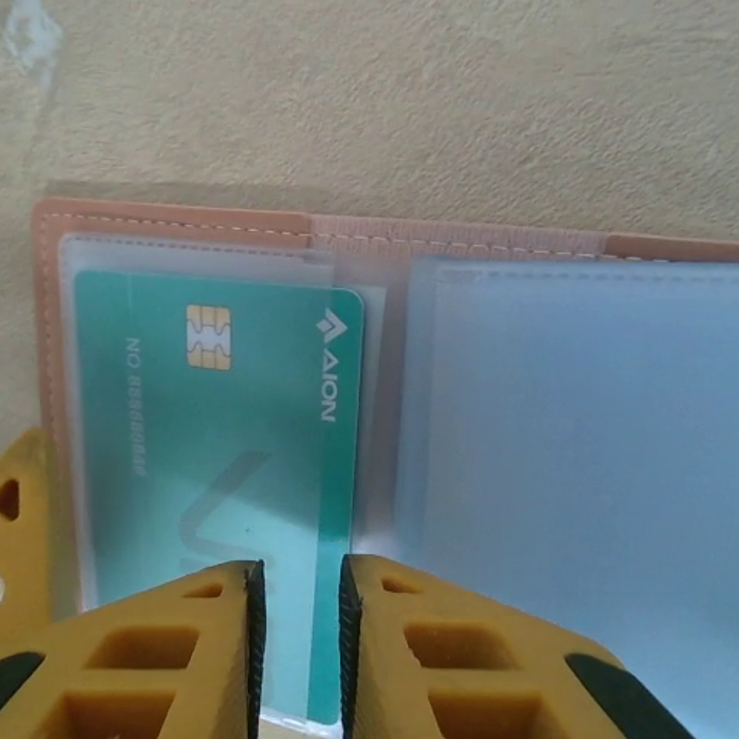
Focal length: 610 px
### If x runs from the photo's left edge rightward, is the sleeve seen at (596, 431)'s x minus the teal card seen at (227, 462)'s x negative?
a: no b: yes
a

### Which has fewer pixel columns between it and the image's left edge: the sleeve seen at (596, 431) or the teal card seen at (227, 462)?
a: the teal card b: the sleeve
a

### If each object's y is its pixel distance from the top edge of the image, which is nearer zero, the teal card seen at (227, 462) or the open pink wallet seen at (180, 224)?
a: the open pink wallet b: the teal card
a

### If y grows downward from the top of the photo, does the open pink wallet seen at (180, 224) have a bigger y than the sleeve seen at (596, 431)?
a: yes b: no
b

### Sorting detections by x ascending, would the open pink wallet seen at (180, 224) come after or before an object sitting exactly at the image centre?
a: before b: after
a

